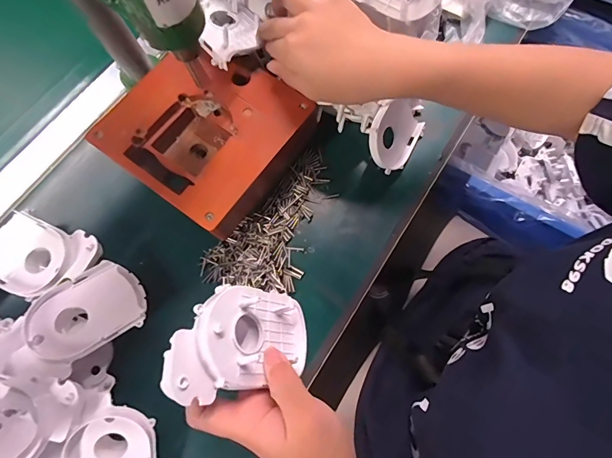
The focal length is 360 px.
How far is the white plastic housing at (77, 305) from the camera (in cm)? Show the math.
Endpoints: (27, 345), (141, 283)
Actual span ≈ 11.4 cm
Span in pixels = √((141 − 27)² + (345 − 283)²) = 130 px
Depth = focal length × actual span / span in pixels = 360 × 11.4 / 130 = 31.6 cm
